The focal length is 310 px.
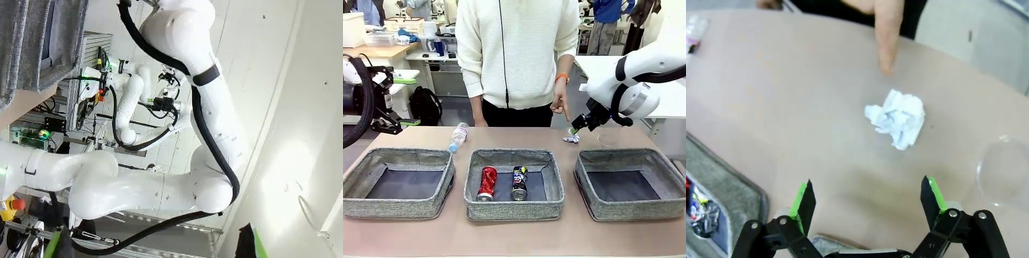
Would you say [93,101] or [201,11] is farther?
[93,101]

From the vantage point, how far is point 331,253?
195.1 centimetres

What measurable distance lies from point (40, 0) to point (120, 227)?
3.865 m

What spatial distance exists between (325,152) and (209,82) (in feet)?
7.188

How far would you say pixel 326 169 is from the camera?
2.306 metres

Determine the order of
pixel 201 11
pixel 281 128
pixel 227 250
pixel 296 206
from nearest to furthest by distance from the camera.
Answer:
1. pixel 201 11
2. pixel 296 206
3. pixel 281 128
4. pixel 227 250

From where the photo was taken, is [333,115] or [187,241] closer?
[333,115]

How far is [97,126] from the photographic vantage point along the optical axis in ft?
8.403

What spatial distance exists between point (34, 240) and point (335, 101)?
2.416 metres

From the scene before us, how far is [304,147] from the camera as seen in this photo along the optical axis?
2744 mm

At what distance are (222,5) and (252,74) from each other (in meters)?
0.879

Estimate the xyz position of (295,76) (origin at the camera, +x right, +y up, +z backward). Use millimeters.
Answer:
(1382, 599, -3195)

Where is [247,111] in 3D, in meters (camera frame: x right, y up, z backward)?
(0.937, 0.221, -3.700)

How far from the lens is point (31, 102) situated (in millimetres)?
744

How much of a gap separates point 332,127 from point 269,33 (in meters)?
1.507

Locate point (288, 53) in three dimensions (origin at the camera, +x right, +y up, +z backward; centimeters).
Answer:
(138.7, 90.5, -339.4)

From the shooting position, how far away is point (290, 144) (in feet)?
10.045

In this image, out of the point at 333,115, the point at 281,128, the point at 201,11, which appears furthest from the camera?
the point at 281,128

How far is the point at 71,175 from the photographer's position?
31.13 inches

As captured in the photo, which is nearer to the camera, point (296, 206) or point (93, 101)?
point (93, 101)

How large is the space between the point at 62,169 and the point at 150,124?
2.446 m

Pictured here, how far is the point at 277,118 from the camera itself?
349.5 cm

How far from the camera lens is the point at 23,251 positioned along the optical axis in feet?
3.169
